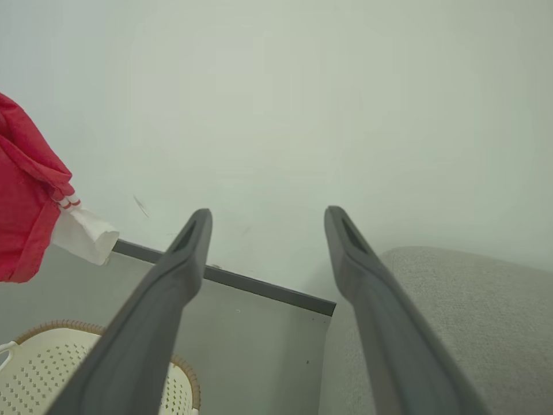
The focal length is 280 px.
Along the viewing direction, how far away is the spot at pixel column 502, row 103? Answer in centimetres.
36.9 cm
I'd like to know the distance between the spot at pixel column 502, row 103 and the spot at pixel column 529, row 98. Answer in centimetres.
2.8 cm
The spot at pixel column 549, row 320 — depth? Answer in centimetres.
28.3 cm
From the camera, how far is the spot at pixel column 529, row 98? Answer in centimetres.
35.9 cm
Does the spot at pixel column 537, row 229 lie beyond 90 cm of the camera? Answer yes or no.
no
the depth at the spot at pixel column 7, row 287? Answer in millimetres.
584 mm
